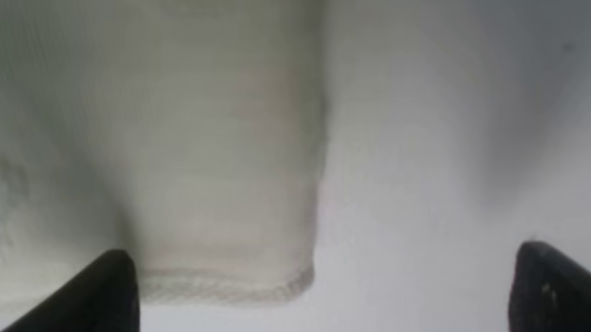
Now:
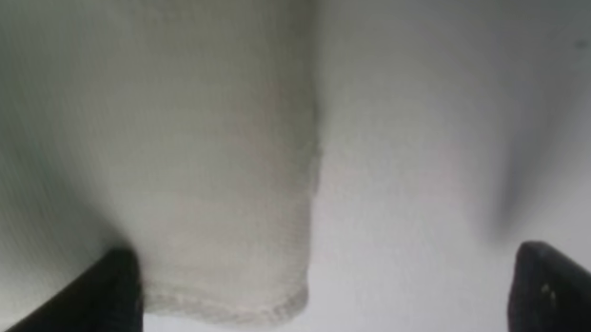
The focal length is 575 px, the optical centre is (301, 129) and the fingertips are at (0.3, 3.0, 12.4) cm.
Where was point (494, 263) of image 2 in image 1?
[489, 243]
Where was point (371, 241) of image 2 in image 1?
[373, 223]
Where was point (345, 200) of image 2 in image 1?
[350, 184]
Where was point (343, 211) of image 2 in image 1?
[347, 195]
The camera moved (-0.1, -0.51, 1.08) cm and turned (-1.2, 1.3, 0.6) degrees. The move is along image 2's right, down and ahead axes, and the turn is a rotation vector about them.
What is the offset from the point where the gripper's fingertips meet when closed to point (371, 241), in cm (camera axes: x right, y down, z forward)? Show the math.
Same point in image 1: (373, 223)
Lens distortion: small
With the camera's turn undone = (373, 223) rotated by (1.2, -1.3, -0.6) degrees = (360, 210)
Disparity in y = 210 - 241 = -31 px
Pixels from centre = 210 - 129 = 81 px
Depth = (focal length * move down - pixels from centre * move ahead) / disparity = (575 * (-0.51) - 81 * 1.08) / (-31) = (-293.25 - 87.48) / (-31) = -380.73 / (-31) = 12.3 cm
Right of the camera = (x - centre x) * depth / focal length = (371 - 301) * 12.3 / 575 = 1.5 cm
Down from the camera = (y - centre y) * depth / focal length = (241 - 129) * 12.3 / 575 = 2.4 cm
From the fingertips = (right, down, depth) - fingertips = (1.5, 2.4, 12.3) - (0.3, 3.0, 12.4) = (1.2, -0.6, -0.1) cm
Is that point where the fingertips would close? yes
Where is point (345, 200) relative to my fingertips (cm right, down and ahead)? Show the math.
Same point in image 1: (350, 184)
Lens distortion: small
With the camera's turn undone = (350, 184) rotated by (1.2, -1.3, -0.6) degrees = (337, 171)
Disparity in y = 171 - 200 = -29 px
Pixels from centre = 171 - 129 = 42 px
Depth = (focal length * move down - pixels from centre * move ahead) / disparity = (575 * (-0.51) - 42 * 1.08) / (-29) = (-293.25 - 45.36) / (-29) = -338.61 / (-29) = 11.7 cm
Right of the camera = (x - centre x) * depth / focal length = (345 - 301) * 11.7 / 575 = 0.9 cm
Down from the camera = (y - centre y) * depth / focal length = (200 - 129) * 11.7 / 575 = 1.4 cm
From the fingertips = (right, down, depth) - fingertips = (0.9, 1.4, 11.7) - (0.3, 3.0, 12.4) = (0.6, -1.6, -0.7) cm
Is that point where the fingertips would close? maybe
